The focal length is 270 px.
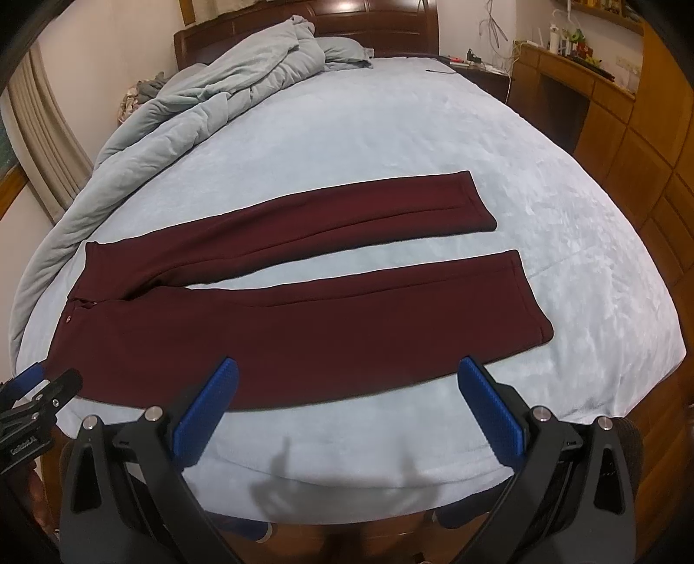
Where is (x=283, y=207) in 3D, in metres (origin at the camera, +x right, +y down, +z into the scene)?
(-0.110, -0.135, 0.435)

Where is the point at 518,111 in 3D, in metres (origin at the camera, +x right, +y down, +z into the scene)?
(1.177, -1.207, 1.265)

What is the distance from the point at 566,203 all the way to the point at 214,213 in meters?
0.690

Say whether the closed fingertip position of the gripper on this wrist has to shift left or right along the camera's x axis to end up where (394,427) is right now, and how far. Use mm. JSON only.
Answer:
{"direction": "right", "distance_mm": 45}

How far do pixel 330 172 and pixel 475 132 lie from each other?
16.20 inches

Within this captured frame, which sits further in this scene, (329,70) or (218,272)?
(329,70)

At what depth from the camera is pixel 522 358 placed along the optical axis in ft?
0.817

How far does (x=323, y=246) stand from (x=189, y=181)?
1.567 ft

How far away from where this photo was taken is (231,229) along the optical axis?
0.422m

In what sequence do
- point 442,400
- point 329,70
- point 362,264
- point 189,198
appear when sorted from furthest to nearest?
point 329,70, point 189,198, point 362,264, point 442,400

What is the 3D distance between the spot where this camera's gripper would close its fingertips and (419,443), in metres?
0.162

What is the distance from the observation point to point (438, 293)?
0.308 m

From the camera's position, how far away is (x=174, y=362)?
0.288 meters

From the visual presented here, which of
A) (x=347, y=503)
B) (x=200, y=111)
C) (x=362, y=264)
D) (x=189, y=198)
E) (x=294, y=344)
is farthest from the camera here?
(x=200, y=111)

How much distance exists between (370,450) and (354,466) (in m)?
0.022

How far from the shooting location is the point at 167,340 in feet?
1.006

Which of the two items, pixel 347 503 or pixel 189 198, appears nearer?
pixel 347 503

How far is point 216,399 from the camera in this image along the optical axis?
0.089m

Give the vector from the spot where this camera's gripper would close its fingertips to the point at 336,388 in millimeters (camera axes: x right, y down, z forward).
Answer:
(-13, 68, 130)

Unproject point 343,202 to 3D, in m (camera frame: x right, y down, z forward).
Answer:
(-0.006, -0.136, 0.422)

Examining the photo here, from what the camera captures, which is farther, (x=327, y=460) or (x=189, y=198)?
(x=189, y=198)

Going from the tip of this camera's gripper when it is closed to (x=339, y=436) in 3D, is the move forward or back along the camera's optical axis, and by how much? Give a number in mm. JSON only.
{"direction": "forward", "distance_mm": 103}

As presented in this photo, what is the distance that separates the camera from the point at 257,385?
0.267m

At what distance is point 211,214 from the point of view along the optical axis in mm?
464

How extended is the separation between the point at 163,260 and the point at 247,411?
1.062ft

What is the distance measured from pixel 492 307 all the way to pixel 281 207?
0.361 metres

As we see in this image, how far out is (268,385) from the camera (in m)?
0.266
